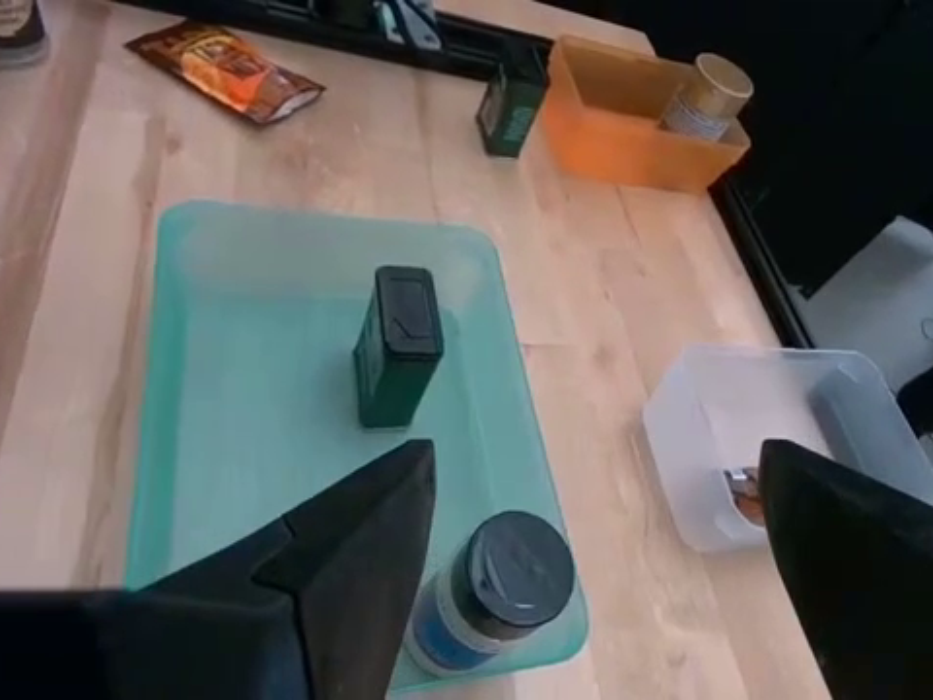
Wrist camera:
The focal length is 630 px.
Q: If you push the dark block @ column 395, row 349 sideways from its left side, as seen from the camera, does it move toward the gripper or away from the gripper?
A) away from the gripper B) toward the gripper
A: B) toward the gripper
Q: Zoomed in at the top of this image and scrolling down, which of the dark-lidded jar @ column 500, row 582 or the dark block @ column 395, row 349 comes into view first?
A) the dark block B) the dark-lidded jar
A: A) the dark block
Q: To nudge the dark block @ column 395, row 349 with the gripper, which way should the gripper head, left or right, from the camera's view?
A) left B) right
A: A) left
